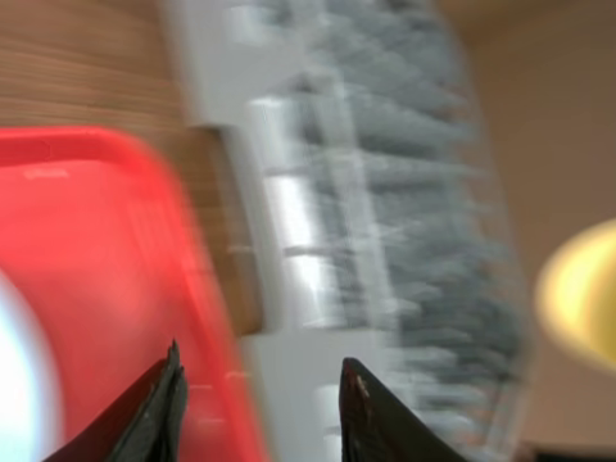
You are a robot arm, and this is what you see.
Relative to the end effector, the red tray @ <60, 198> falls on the left.
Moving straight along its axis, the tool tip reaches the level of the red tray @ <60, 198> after 124 mm.
